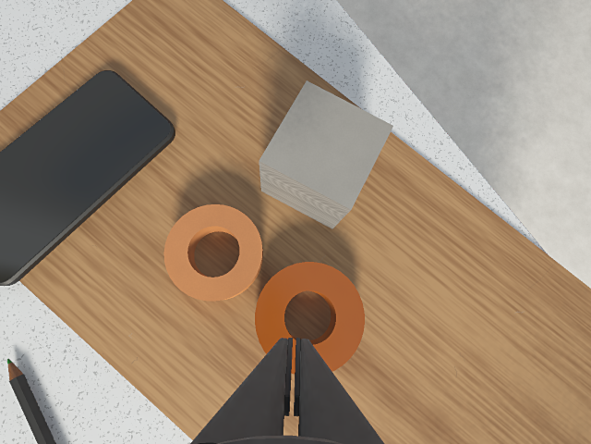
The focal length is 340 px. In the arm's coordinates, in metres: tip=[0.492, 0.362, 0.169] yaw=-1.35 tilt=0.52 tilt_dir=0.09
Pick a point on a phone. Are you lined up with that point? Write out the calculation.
Phone: at (73, 167)
Going straight down, the gripper lands at: (282, 320)
Offset right in the picture ≈ -0.143 m
Offset up in the picture ≈ 0.093 m
Picture right, in the arm's axes = (cos(yaw), sin(yaw)) = (cos(-1.35), sin(-1.35)) = (0.219, -0.976)
Picture up, in the arm's axes = (-sin(yaw), cos(yaw)) = (0.976, 0.219)
Move = offset right × picture right + offset up × picture up = -0.143 × (0.219, -0.976) + 0.093 × (0.976, 0.219) = (0.059, 0.160) m
Target = tip + move = (0.492, 0.362) + (0.059, 0.160) = (0.551, 0.522) m
Distance to move = √(0.059² + 0.160²) = 0.171 m
Lined up (within 0.02 m)? 0.171 ≥ 0.02, so no
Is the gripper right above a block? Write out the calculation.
Block: at (321, 154)
Going straight down, the gripper lands at: (282, 320)
Offset right in the picture ≈ 0.016 m
Offset up in the picture ≈ 0.093 m
Picture right, in the arm's axes = (cos(yaw), sin(yaw)) = (cos(-1.35), sin(-1.35)) = (0.219, -0.976)
Picture up, in the arm's axes = (-sin(yaw), cos(yaw)) = (0.976, 0.219)
Move = offset right × picture right + offset up × picture up = 0.016 × (0.219, -0.976) + 0.093 × (0.976, 0.219) = (0.094, 0.005) m
Target = tip + move = (0.492, 0.362) + (0.094, 0.005) = (0.586, 0.367) m
Distance to move = √(0.094² + 0.005²) = 0.094 m
Lined up (within 0.02 m)? 0.094 ≥ 0.02, so no
